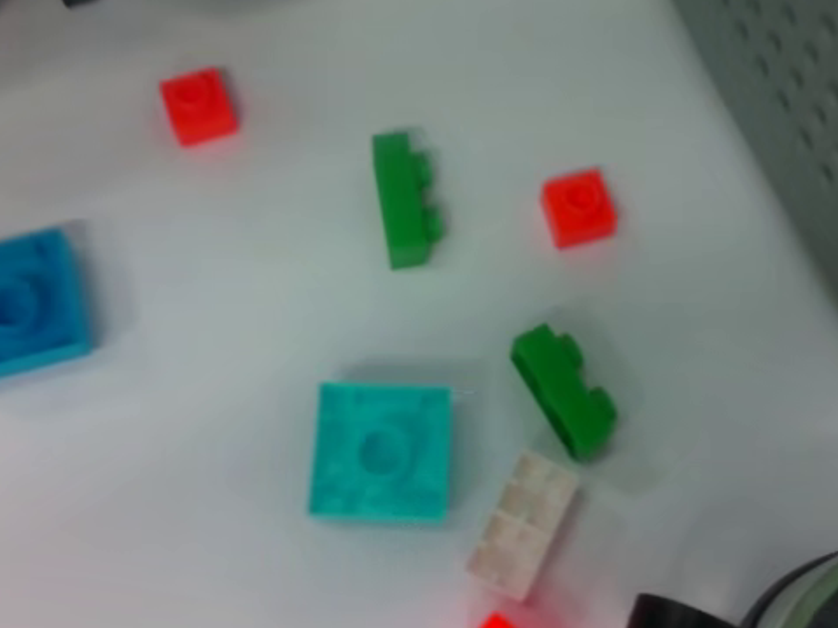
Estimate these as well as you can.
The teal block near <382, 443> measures 3 cm across.
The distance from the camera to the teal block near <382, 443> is 25 cm.
